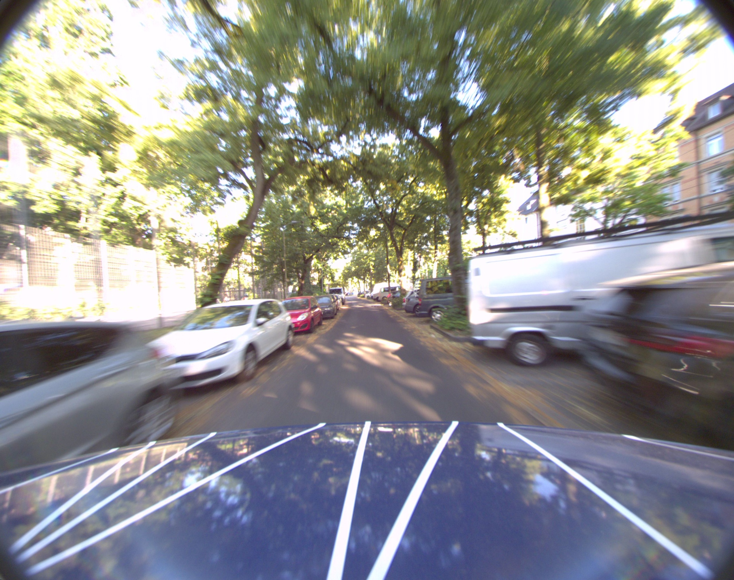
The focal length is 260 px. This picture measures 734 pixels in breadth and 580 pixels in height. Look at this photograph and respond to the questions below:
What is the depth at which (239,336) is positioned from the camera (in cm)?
487

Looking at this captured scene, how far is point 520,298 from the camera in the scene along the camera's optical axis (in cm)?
451

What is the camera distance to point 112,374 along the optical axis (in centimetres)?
241

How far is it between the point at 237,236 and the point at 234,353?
7.94 metres

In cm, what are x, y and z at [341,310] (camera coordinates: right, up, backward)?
(-243, -156, -2319)

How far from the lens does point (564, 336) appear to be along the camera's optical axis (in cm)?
422

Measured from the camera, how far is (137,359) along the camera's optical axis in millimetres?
2819

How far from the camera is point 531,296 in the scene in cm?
444

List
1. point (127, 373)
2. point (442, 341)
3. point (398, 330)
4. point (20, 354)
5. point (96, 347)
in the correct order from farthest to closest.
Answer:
point (398, 330) → point (442, 341) → point (127, 373) → point (96, 347) → point (20, 354)

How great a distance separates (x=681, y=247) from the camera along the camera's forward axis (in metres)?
3.63

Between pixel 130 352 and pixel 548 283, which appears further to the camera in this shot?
pixel 548 283

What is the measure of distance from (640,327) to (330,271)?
47.8 metres

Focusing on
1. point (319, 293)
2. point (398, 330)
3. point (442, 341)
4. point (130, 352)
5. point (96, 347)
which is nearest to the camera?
point (96, 347)

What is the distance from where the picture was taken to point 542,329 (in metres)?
4.37

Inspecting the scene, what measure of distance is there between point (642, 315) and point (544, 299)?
203cm

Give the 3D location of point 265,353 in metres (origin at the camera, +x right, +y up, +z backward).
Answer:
(-2.23, -1.31, -5.57)

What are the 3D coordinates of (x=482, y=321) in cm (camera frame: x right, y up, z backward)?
(216, -53, -487)

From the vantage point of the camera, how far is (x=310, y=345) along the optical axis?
8.38m

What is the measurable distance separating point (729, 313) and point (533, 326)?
2.56 meters

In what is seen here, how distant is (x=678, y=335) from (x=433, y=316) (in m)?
8.73

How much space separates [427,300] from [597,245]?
21.1 feet

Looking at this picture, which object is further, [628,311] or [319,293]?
[319,293]
